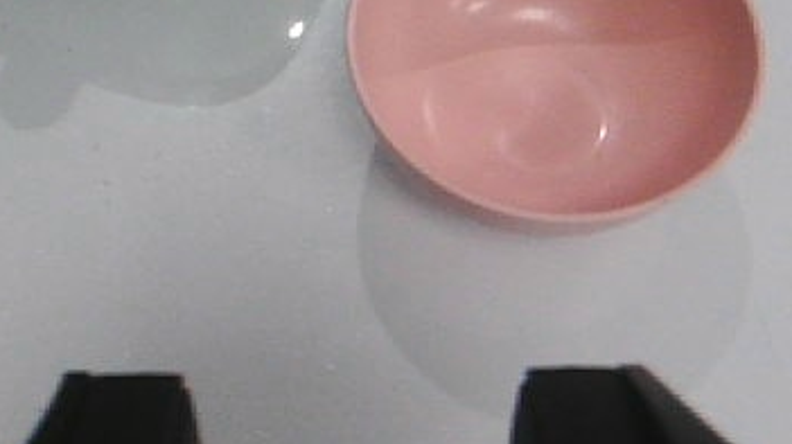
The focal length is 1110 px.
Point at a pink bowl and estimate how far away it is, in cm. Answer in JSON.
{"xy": [556, 59], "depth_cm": 40.7}
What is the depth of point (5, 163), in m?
0.40
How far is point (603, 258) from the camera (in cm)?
38.9
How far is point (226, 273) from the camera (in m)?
0.39
